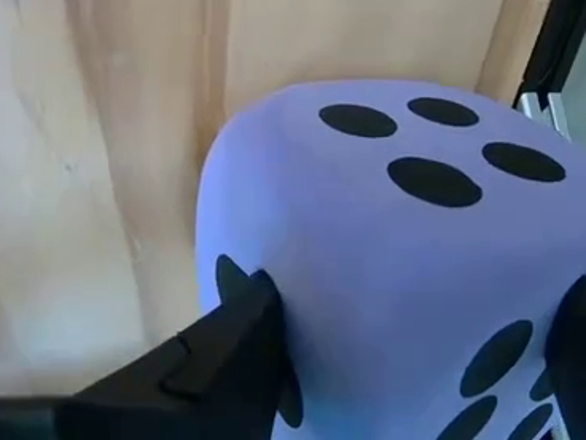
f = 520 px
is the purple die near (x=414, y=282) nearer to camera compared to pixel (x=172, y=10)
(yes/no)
Yes

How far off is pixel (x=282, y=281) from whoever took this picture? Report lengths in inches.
About 3 inches

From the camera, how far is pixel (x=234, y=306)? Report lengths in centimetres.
About 9 centimetres

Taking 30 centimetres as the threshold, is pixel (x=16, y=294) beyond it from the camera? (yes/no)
No

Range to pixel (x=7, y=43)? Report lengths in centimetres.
About 10 centimetres

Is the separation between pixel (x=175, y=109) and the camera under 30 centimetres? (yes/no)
Yes

